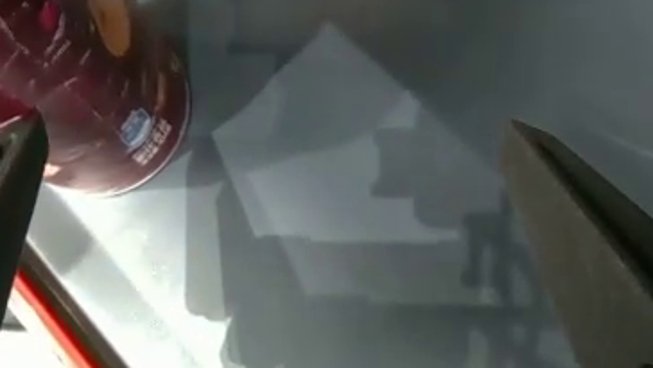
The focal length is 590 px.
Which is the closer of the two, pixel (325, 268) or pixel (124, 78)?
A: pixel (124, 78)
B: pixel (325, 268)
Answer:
A: pixel (124, 78)
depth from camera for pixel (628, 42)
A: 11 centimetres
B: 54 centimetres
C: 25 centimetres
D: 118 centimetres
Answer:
C: 25 centimetres
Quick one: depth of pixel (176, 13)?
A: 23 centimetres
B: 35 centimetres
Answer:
A: 23 centimetres
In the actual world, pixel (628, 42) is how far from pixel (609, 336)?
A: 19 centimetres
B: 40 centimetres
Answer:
A: 19 centimetres
